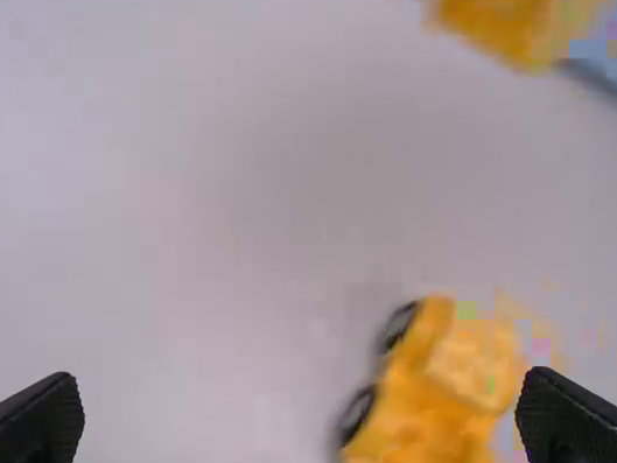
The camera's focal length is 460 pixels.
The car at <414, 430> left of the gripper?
no

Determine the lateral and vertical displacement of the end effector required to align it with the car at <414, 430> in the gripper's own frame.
It's 4.7 cm right and 8.3 cm down.

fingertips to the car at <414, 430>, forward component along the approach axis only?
Around 6.1 cm forward.

